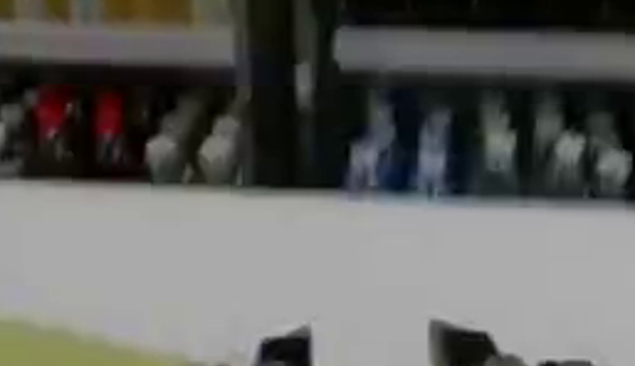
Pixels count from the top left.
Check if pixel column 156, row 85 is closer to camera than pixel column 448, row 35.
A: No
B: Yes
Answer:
A: No
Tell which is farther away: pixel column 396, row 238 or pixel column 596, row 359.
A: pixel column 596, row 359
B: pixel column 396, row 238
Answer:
B: pixel column 396, row 238
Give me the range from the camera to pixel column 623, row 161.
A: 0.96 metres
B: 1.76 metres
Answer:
A: 0.96 metres
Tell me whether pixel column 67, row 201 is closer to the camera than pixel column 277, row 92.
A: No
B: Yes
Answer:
B: Yes
